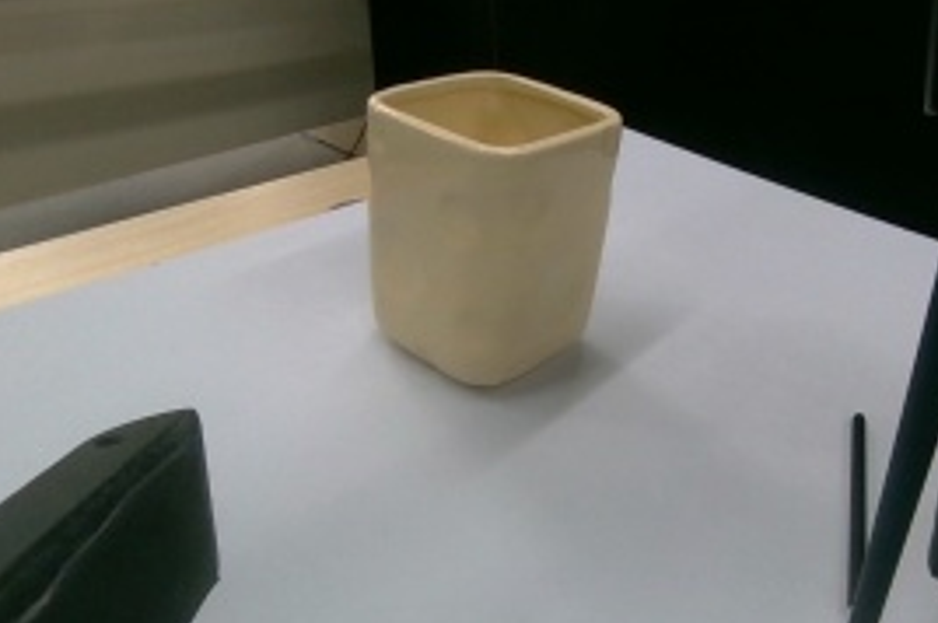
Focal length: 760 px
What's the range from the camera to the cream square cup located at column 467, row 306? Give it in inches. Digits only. 11.9
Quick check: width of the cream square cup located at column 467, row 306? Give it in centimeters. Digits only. 9.5
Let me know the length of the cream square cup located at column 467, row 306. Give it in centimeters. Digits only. 13.7
